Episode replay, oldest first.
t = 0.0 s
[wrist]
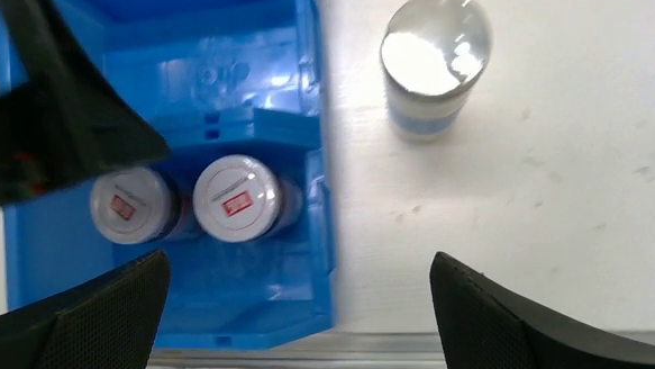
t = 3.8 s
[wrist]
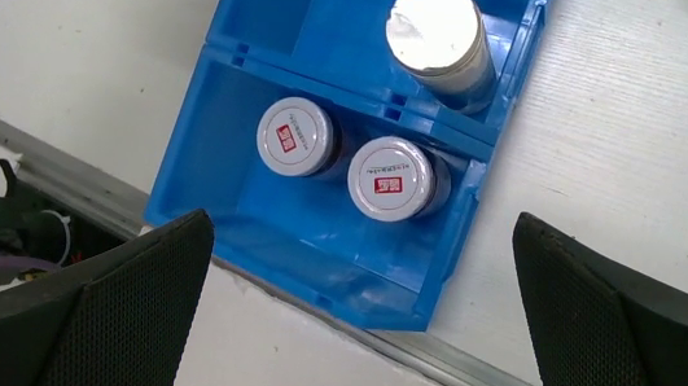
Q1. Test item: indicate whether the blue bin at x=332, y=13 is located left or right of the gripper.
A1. left

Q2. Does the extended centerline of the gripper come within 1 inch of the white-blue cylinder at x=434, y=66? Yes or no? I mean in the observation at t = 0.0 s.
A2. no

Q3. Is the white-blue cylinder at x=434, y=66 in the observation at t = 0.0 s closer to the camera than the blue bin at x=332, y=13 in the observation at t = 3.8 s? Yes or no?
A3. yes

